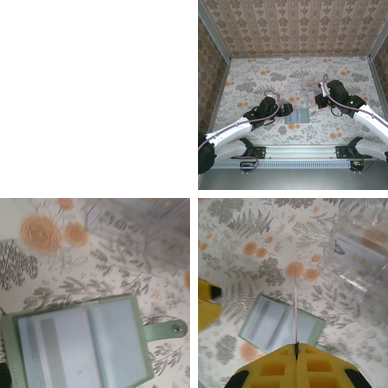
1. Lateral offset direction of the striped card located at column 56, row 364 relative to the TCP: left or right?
Left!
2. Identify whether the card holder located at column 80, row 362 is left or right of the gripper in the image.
Left, no doubt.
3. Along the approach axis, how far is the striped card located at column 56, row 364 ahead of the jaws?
Looks like 66 mm.
